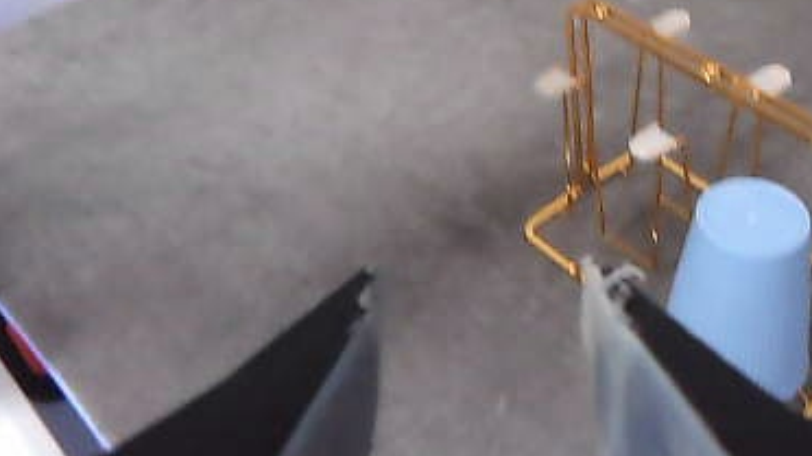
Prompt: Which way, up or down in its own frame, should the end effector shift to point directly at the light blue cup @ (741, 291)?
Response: down

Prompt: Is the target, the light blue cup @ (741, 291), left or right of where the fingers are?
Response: right

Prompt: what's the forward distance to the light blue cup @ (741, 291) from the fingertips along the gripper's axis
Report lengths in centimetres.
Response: 31

